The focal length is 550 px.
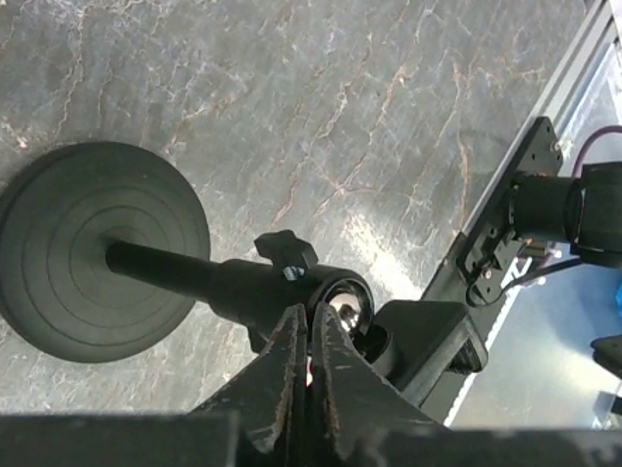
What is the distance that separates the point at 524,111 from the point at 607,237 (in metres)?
0.170

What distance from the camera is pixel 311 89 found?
0.367 meters

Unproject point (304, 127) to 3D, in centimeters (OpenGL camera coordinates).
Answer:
(-0.4, 7.0, -36.6)

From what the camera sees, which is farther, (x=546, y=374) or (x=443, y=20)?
(x=546, y=374)

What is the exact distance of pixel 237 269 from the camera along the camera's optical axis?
0.204m

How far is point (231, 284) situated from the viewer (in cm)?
20.0

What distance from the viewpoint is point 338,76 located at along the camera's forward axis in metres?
0.381

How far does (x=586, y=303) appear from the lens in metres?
0.708

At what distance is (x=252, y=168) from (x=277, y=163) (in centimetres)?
2.0

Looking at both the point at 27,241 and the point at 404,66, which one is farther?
the point at 404,66

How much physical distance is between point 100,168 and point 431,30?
29.3cm

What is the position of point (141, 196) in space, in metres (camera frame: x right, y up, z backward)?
(-0.087, 0.019, -0.284)

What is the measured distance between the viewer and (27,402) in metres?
0.269

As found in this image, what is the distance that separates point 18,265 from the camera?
241 mm

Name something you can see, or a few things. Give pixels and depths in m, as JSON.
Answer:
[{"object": "metal rail", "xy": [576, 86], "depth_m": 0.622}, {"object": "phone stand", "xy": [90, 248], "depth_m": 0.265}]

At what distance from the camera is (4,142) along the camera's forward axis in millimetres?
251

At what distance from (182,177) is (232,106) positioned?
5.8cm

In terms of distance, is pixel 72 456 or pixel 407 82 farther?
pixel 407 82
